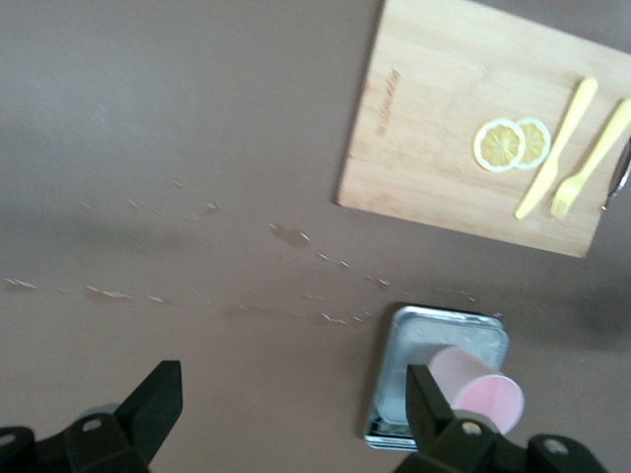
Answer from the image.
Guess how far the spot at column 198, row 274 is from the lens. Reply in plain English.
Measured from the camera, the spot at column 198, row 274 is 44.5 cm away.
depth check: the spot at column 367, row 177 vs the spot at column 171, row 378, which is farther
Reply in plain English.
Comparing the spot at column 171, row 378 and the spot at column 367, row 177, the more distant object is the spot at column 367, row 177.
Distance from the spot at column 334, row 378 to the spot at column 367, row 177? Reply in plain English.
The spot at column 334, row 378 lies at a distance from the spot at column 367, row 177 of about 26.2 cm.
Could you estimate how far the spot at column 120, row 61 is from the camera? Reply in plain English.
The range from the camera to the spot at column 120, row 61 is 38.6 cm.
